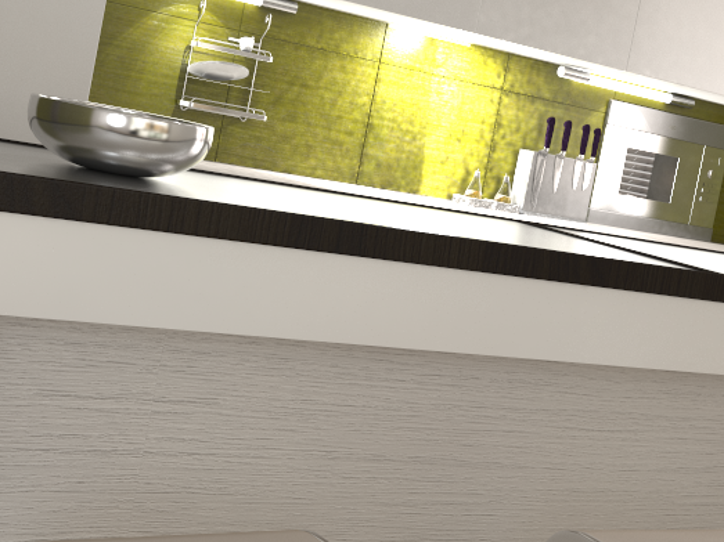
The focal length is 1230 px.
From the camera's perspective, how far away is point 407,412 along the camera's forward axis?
2.33m

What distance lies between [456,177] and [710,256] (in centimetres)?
135

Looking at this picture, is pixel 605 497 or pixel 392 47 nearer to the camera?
pixel 605 497

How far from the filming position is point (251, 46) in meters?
3.69

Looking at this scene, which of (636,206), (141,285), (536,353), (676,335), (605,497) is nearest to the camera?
(141,285)

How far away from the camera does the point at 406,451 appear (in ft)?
7.69

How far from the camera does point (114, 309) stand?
176 cm

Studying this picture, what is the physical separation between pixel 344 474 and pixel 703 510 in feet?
3.18

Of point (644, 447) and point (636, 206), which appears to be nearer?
point (644, 447)

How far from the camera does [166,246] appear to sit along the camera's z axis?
1.78 meters

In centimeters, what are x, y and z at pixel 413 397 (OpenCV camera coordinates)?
(10, 24, 233)

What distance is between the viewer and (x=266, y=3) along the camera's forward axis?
3721 millimetres

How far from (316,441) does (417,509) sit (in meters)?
0.28

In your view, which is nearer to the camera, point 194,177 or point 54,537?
point 54,537

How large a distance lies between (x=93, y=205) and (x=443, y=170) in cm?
262

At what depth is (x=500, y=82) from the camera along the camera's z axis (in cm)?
428

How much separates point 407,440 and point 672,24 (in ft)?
7.88

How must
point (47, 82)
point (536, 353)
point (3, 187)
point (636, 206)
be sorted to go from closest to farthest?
point (3, 187), point (536, 353), point (47, 82), point (636, 206)

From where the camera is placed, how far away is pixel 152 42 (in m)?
3.60

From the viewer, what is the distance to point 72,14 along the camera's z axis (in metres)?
2.99

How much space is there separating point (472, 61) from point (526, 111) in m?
0.30

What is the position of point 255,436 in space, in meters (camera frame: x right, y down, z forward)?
(-0.19, 0.29, 2.17)

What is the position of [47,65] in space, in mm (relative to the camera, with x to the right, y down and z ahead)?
(-776, -507, 2984)
